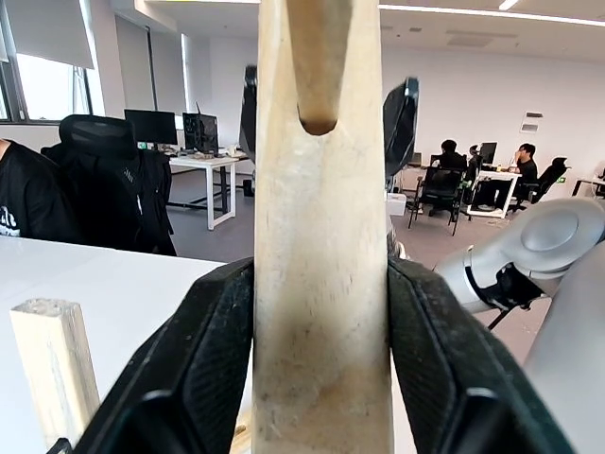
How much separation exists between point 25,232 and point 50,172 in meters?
0.19

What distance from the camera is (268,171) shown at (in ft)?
0.25

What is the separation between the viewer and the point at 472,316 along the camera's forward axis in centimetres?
6.2

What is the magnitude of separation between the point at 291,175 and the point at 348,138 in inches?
0.70

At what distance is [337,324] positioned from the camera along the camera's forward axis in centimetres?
7.7

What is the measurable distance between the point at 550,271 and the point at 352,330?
288 mm

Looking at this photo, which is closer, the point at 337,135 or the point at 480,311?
the point at 337,135

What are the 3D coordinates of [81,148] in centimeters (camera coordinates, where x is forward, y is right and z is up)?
(101.2, -80.9, 34.2)

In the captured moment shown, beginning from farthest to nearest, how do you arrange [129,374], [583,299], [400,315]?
[583,299] > [400,315] > [129,374]

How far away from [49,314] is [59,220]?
91.4 centimetres

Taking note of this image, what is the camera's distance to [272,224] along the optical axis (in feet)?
0.26

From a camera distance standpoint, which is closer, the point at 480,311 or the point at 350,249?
the point at 350,249

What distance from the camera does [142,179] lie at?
110.3cm

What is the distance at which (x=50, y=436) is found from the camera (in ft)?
0.63

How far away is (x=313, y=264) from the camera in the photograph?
0.08 meters

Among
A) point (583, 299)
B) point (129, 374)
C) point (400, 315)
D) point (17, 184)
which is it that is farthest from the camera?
point (17, 184)

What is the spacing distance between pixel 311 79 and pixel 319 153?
0.055 feet

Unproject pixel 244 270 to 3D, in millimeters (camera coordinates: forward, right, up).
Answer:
(79, -18, -7)

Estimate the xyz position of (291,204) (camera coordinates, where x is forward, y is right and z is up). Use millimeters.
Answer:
(77, -5, 11)

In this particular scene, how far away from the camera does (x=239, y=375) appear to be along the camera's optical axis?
0.07 metres

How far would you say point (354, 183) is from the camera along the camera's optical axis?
0.08m

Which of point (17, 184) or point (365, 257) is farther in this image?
point (17, 184)

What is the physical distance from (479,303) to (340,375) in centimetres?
29.5
